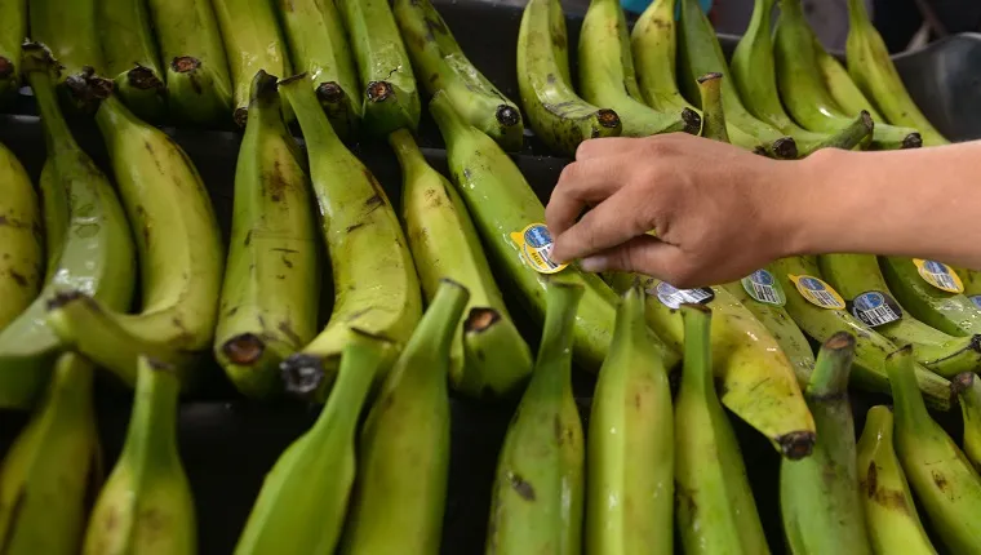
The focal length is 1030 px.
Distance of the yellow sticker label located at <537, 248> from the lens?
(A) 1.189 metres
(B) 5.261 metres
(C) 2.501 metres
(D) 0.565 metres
(D)
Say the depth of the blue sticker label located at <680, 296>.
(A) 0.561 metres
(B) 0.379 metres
(A)
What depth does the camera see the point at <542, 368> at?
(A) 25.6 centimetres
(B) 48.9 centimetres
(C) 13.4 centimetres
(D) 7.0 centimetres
(B)
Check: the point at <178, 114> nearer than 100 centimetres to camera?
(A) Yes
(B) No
(A)
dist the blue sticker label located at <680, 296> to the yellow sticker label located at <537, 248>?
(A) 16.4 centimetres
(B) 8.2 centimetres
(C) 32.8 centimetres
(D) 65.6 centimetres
(B)
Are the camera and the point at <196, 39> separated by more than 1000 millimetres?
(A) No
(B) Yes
(A)
